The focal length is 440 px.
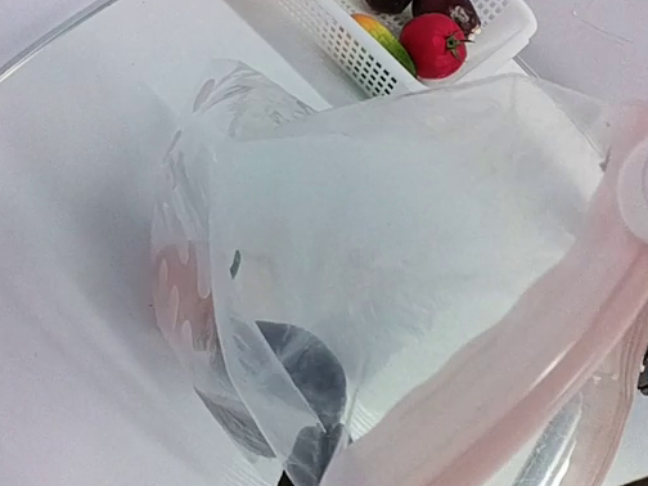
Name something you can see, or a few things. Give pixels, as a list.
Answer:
- pinkish zipper (503,395)

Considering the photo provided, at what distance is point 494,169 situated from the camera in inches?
15.93

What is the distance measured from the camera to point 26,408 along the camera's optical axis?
298 millimetres

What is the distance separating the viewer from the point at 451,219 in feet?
1.29

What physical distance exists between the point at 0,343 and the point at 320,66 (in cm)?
43.2

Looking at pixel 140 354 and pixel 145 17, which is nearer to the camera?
pixel 140 354

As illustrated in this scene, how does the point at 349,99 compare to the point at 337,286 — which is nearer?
the point at 337,286

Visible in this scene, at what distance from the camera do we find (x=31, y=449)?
11.43 inches

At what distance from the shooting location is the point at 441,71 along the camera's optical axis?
1.470 feet

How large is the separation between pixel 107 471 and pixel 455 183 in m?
0.41

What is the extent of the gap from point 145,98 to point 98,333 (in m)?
0.23

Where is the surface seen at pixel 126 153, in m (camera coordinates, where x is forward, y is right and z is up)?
(0.379, -0.187, 0.083)

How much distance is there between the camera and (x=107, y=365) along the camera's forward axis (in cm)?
33.1

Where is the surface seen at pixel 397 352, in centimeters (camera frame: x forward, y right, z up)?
(35.1, 6.1, -9.1)

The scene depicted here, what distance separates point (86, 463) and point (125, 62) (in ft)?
1.28

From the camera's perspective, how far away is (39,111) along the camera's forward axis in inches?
14.27

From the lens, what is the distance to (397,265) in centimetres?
37.9

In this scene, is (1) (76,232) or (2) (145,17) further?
(2) (145,17)
